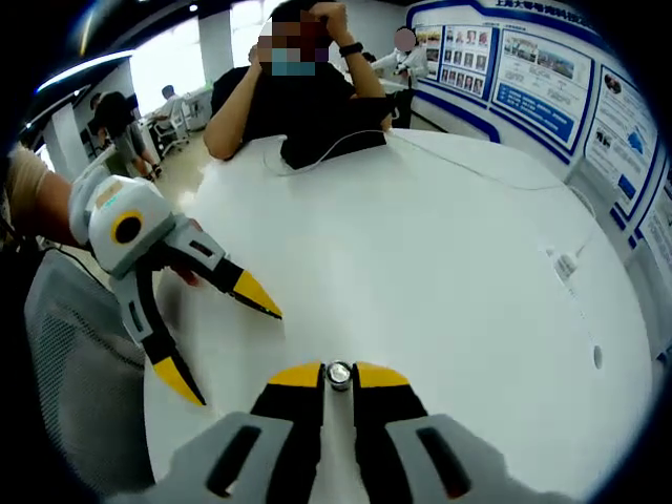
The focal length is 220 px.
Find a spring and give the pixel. No spring in view, so I can't say.
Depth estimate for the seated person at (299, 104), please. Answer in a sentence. The seated person at (299, 104) has a depth from the camera of 45.8 cm.
